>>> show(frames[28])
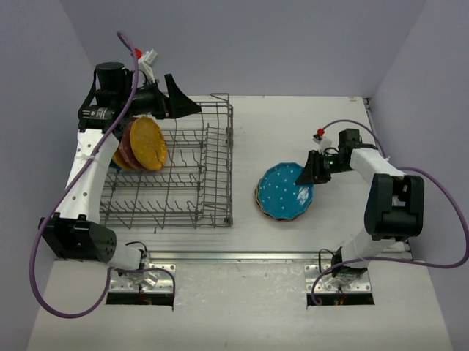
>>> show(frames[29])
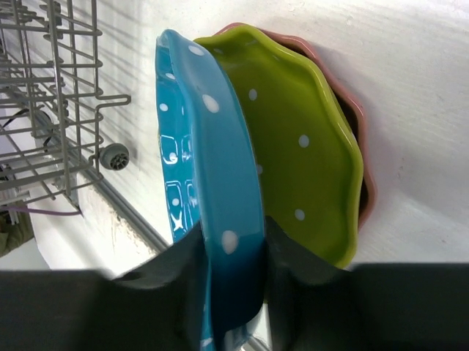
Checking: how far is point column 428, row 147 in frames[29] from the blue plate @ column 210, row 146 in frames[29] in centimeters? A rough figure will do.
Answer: Around 12 centimetres
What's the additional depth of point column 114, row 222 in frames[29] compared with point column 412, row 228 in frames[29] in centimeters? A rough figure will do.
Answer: Around 30 centimetres
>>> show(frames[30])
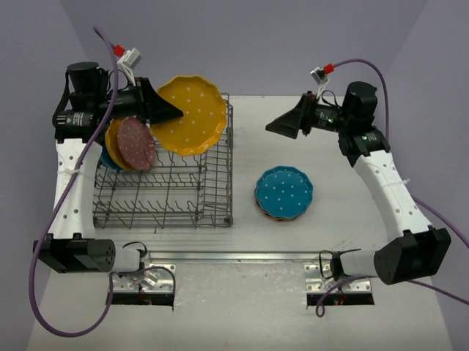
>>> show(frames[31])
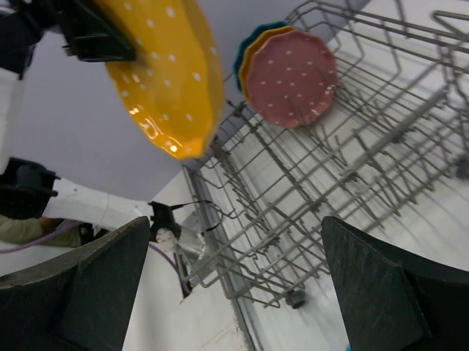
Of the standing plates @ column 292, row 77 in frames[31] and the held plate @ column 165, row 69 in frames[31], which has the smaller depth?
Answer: The held plate
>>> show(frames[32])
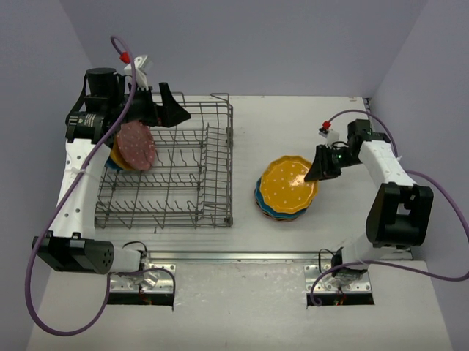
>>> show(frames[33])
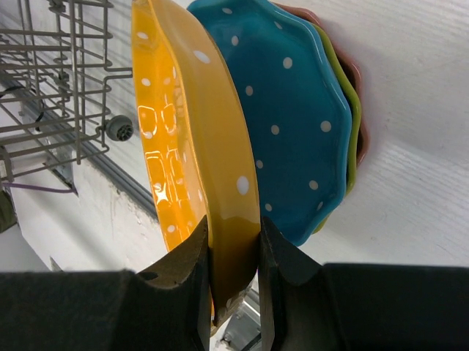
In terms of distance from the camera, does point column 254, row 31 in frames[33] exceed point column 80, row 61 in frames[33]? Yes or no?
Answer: No
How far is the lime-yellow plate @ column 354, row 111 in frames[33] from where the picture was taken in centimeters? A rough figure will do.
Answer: Around 17 centimetres
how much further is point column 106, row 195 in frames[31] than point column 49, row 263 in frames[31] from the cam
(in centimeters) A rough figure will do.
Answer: Around 47 centimetres
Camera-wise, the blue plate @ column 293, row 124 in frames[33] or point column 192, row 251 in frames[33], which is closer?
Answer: Point column 192, row 251 in frames[33]
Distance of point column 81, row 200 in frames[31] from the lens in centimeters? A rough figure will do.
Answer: Around 51 centimetres
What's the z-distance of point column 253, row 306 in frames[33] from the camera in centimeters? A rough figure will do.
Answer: Around 37 centimetres
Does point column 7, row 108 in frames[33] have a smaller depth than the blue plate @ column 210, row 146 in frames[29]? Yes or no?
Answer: No
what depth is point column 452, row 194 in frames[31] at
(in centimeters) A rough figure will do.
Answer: Around 42 centimetres
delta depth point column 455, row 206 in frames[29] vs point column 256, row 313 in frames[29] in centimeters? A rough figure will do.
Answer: Around 4 centimetres
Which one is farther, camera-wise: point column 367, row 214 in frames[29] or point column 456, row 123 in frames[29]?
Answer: Point column 367, row 214 in frames[29]
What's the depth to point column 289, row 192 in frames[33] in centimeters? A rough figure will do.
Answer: Around 21 centimetres
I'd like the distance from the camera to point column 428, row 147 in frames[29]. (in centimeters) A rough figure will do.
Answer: Around 15 centimetres
